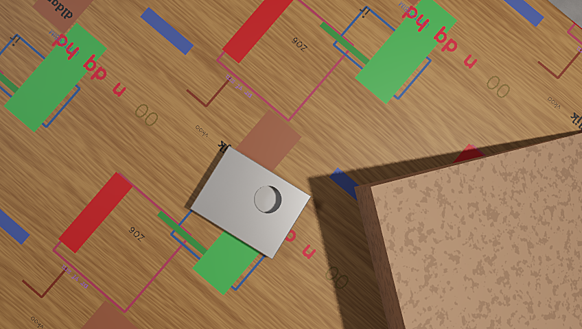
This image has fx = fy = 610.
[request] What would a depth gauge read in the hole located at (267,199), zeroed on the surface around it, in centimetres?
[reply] 1.1
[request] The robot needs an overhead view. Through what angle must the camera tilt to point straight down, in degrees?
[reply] 2
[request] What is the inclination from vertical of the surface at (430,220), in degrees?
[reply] 65
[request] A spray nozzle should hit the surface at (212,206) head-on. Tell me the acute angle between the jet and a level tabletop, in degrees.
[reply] 90
